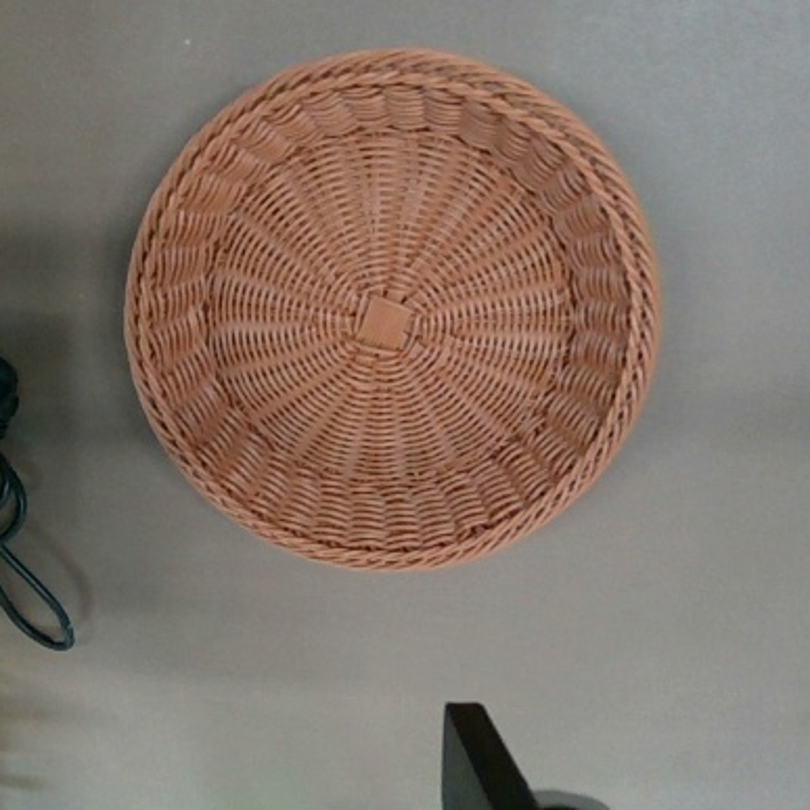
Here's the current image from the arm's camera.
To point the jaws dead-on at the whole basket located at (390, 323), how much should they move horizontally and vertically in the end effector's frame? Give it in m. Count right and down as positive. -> 0.059, -0.069
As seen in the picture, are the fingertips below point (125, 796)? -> no
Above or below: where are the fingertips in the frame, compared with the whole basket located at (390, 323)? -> below
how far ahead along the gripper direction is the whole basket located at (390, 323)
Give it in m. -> 0.341
